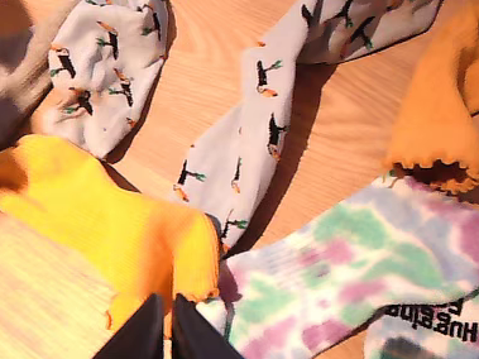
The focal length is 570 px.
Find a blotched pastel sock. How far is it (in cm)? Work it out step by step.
Pixel: (397, 244)
Edges: (333, 206), (378, 309)
Span in the image = √((378 - 333)² + (309 - 206)²) = 112 px
Real span ≈ 7.0 cm
Depth = focal length × real span / span in the image = 570 × 7.0 / 112 = 35.6 cm
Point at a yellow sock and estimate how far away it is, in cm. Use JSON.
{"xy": [153, 245], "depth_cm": 34.3}
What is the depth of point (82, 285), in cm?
38.9
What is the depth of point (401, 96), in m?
0.387
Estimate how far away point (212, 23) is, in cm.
43.5
